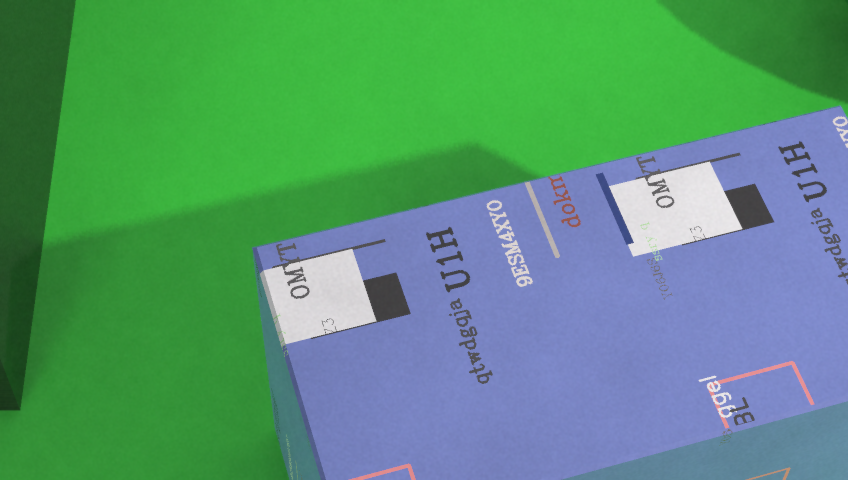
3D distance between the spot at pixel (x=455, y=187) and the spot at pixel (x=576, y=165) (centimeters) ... 3.1
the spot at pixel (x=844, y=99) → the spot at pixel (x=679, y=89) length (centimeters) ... 4.3
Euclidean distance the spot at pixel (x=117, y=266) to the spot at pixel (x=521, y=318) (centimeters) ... 13.3
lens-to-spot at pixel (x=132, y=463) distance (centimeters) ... 38.6
